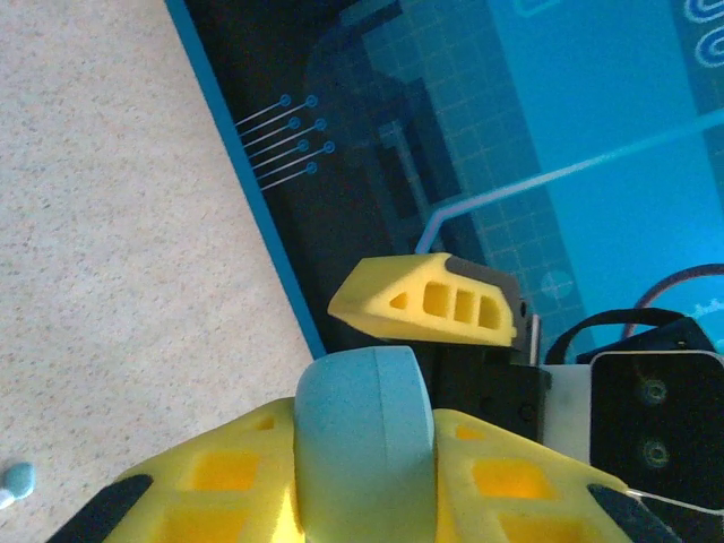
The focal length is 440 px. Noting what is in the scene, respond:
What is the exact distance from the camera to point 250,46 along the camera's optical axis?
0.67 m

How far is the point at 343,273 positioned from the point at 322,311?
7.9 cm

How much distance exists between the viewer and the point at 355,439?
0.07m

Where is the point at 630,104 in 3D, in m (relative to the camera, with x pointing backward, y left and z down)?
(-0.558, -0.344, -0.213)

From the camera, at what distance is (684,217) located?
56.9 cm

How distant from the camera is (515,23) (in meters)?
0.57

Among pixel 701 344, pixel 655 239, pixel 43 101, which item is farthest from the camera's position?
pixel 655 239

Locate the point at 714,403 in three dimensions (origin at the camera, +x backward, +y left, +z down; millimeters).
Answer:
(-124, -100, 38)

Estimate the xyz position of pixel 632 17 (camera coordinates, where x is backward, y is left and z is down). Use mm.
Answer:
(-535, -333, -311)

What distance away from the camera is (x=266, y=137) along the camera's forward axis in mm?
699

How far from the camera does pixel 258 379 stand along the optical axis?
54.9 cm

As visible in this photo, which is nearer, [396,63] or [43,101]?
[43,101]

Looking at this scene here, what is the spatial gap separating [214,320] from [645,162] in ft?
1.90

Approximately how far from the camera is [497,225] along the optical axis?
25.18 inches

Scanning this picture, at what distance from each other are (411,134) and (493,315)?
534 mm

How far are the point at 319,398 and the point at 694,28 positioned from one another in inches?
26.62

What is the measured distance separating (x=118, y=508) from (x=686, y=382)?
0.15 m

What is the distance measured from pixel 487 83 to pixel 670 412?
21.99 inches

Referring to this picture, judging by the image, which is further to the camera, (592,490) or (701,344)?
(701,344)

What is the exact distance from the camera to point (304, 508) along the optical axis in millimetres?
73

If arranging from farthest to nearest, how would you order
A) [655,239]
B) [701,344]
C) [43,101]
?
1. [655,239]
2. [43,101]
3. [701,344]

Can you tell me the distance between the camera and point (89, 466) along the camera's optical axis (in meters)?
0.33

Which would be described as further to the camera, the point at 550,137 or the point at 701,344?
the point at 550,137
